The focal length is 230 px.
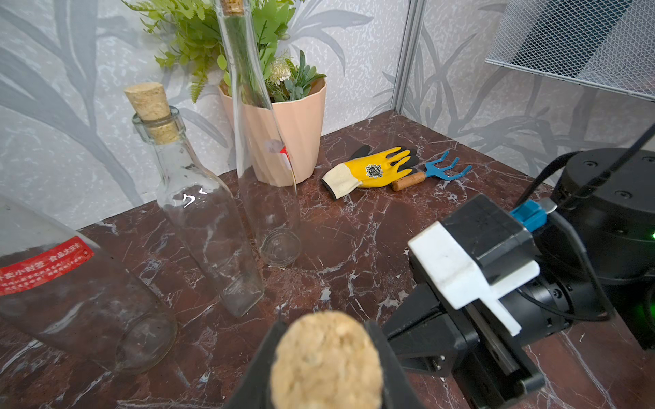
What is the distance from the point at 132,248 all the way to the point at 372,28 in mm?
737

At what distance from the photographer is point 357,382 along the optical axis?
61 millimetres

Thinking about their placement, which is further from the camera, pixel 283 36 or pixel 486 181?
pixel 486 181

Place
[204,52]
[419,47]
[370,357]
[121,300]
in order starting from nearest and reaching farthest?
[370,357], [121,300], [204,52], [419,47]

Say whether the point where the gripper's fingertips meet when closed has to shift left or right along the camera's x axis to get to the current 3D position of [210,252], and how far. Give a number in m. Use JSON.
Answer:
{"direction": "left", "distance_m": 0.115}

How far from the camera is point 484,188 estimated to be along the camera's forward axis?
519mm

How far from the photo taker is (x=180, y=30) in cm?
35.2

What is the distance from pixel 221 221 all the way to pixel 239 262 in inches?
2.55

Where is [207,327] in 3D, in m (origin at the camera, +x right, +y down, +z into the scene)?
(-0.161, 0.157, 0.310)

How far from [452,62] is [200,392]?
869 mm

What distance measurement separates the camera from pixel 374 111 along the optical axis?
2.634 ft

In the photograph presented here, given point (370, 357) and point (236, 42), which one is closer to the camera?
point (370, 357)

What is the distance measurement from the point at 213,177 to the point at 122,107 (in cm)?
34.1

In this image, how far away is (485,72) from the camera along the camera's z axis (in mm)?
608

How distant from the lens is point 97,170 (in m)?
0.42

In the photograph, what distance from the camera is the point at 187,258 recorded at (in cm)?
38.4

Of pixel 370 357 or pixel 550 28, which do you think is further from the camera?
pixel 550 28

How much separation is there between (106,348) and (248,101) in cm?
26.7

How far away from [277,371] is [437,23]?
2.790ft

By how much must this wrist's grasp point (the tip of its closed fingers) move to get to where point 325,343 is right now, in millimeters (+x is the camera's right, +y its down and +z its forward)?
(0, -11, -27)

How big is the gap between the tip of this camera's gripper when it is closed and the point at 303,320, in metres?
0.03

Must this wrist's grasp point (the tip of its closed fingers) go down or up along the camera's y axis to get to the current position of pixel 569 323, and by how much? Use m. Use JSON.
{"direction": "down", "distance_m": 0.030}

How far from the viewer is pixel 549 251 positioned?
15.8 centimetres

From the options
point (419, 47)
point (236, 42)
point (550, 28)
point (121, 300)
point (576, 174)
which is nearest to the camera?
point (576, 174)

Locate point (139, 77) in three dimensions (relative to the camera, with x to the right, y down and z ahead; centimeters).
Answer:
(-32.0, -20.2, 39.2)

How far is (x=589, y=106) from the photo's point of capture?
48.9 centimetres

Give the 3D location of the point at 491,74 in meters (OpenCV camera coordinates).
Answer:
(0.432, -0.317, 0.601)
